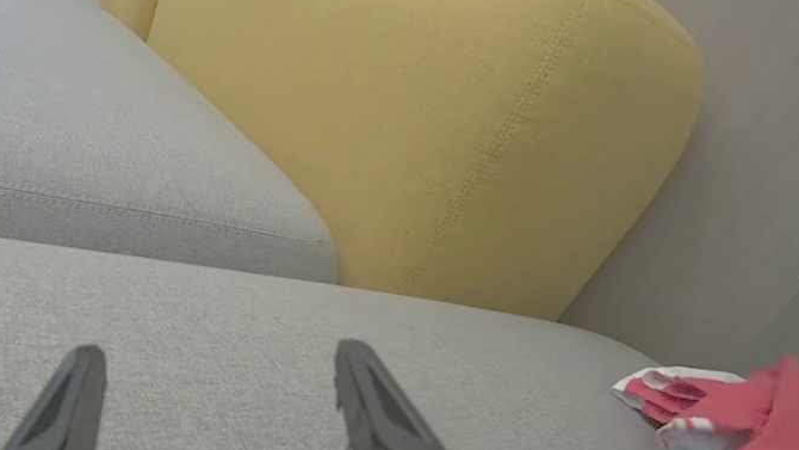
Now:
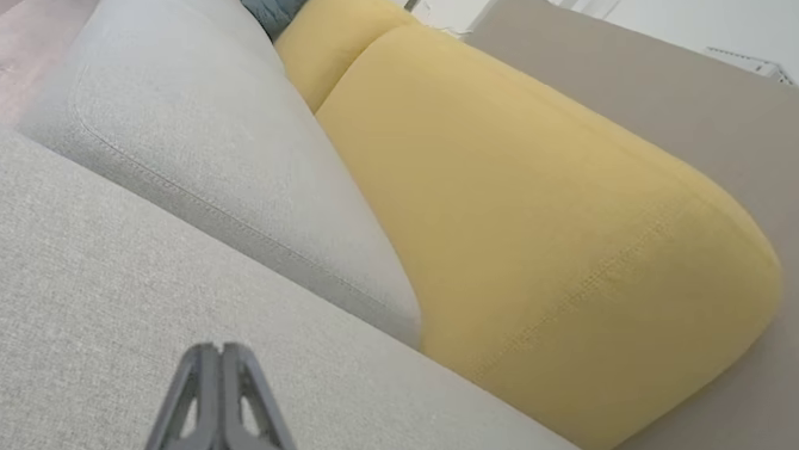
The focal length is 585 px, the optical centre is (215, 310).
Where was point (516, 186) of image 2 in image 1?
[386, 46]
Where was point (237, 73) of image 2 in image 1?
[29, 16]
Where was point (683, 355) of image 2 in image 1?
[623, 178]
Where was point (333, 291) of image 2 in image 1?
[218, 243]
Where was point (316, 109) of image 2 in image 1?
[145, 33]
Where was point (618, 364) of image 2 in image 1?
[559, 213]
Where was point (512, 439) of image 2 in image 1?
[490, 365]
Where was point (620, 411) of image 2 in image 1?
[572, 261]
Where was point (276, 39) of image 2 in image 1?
out of view
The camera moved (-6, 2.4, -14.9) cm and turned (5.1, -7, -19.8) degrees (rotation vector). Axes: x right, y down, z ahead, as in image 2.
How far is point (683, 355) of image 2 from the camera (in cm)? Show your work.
Match in image 1: (623, 178)
Lens distortion: too large to triangulate
Estimated depth ~ 72.0 cm
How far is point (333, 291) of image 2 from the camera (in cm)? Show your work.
Match in image 1: (218, 243)
Lens distortion: small
Corrected for the turn = (218, 243) rotated by (-5.1, 7, 19.8) degrees = (302, 311)
Disparity in x = 302 - 333 = -31 px
Pixels from centre = 302 - 215 = 87 px
Depth = (focal length * move right - pixels from centre * move ahead) / disparity = (585 * (-6) - 87 * (-14.9)) / (-31) = (-3510 - (-1296.3)) / (-31) = -2213.7 / (-31) = 71.4 cm
